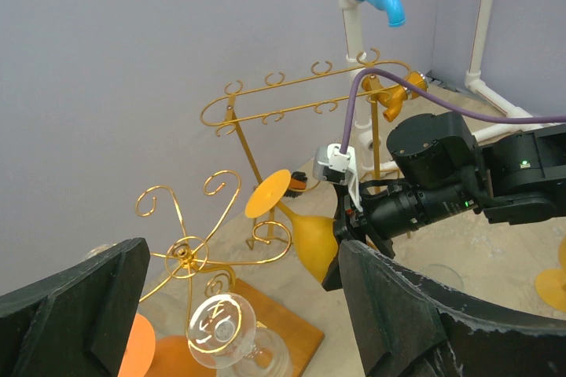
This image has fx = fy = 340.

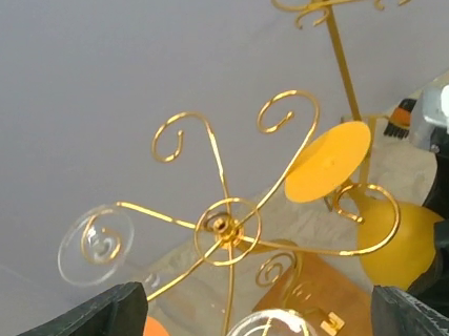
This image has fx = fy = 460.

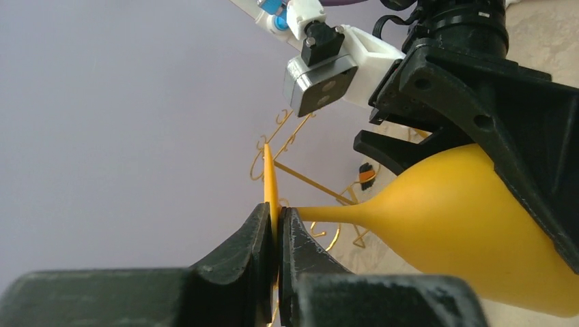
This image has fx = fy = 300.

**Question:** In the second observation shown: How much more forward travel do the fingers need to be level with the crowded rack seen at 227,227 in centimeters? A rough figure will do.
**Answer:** 16 cm

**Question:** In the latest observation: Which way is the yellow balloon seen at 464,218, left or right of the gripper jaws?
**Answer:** right

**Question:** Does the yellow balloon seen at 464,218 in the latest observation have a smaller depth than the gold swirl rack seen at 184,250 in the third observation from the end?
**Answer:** yes

